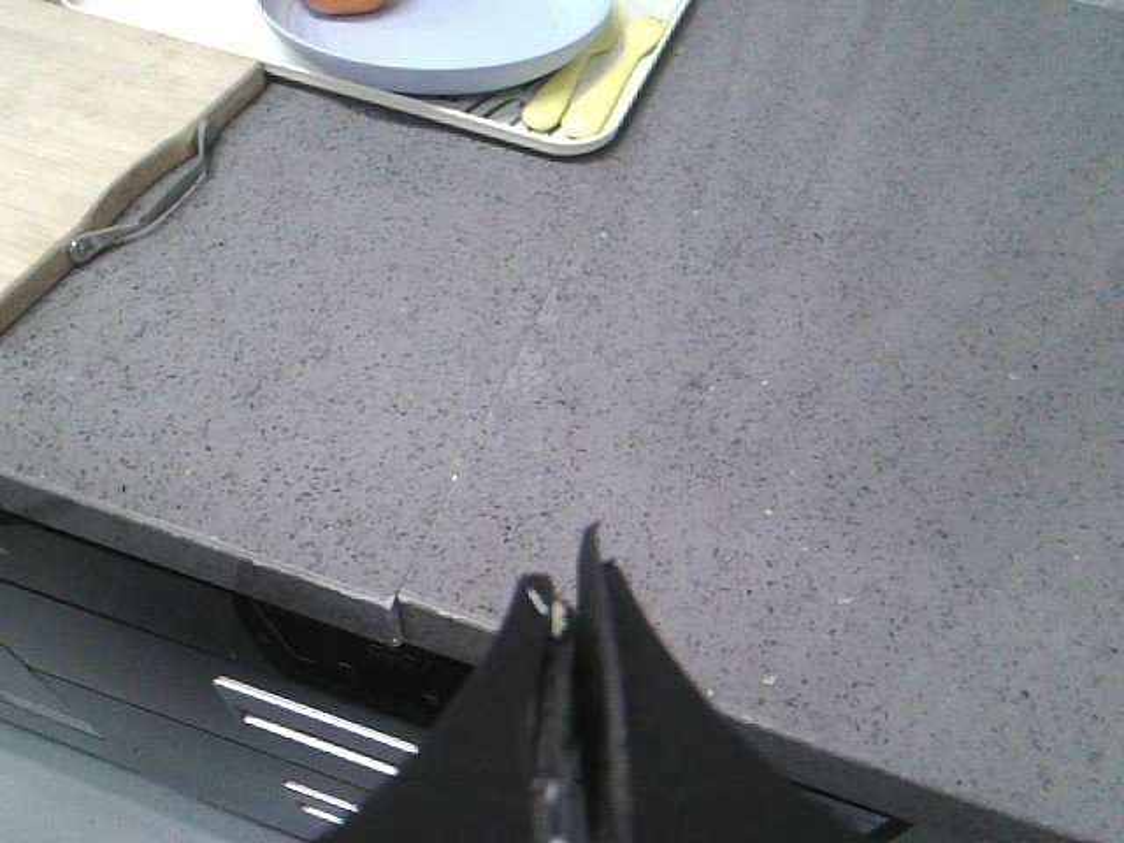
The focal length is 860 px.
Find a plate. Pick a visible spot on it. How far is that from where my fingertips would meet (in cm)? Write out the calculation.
Where the fingertips would meet: pixel (578, 638), depth: about 11.7 cm
Plate: pixel (415, 44), depth: about 55.7 cm
Ahead = object depth - fingertip depth = 55.7 - 11.7 = 44.0 cm
Right of the fingertips: about -9.3 cm
Down from the fingertips: about -26.0 cm
Total distance = sqrt(ahead^2 + right^2 + down^2) = sqrt(44.0^2 + (-9.3)^2 + (-26.0)^2) = 51.9 cm
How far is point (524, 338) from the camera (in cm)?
41.2
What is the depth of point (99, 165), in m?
0.45
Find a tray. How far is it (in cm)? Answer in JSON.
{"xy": [248, 34], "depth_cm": 55.3}
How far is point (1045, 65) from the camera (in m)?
0.60
